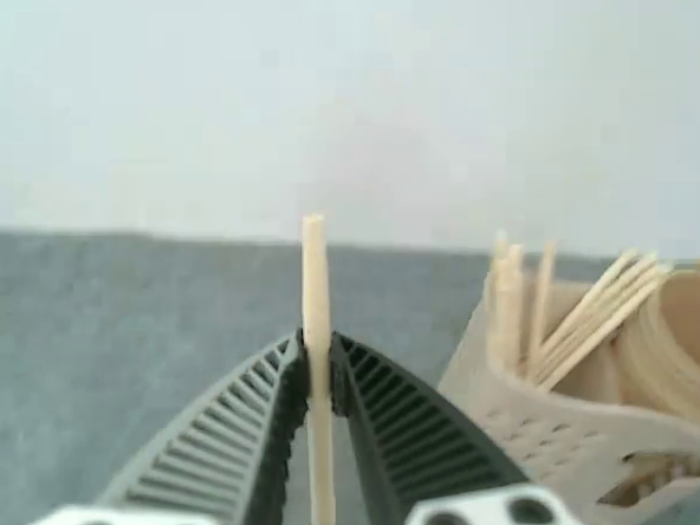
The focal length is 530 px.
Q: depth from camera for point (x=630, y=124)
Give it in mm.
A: approximately 459 mm
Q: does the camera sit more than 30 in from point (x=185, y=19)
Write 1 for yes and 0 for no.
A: 0
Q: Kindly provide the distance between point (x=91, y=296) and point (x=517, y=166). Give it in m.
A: approximately 0.375 m
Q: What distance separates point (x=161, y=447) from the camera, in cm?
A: approximately 8.9 cm
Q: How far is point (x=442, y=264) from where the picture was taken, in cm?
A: approximately 51.8 cm
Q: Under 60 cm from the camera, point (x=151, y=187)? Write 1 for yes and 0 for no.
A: 1
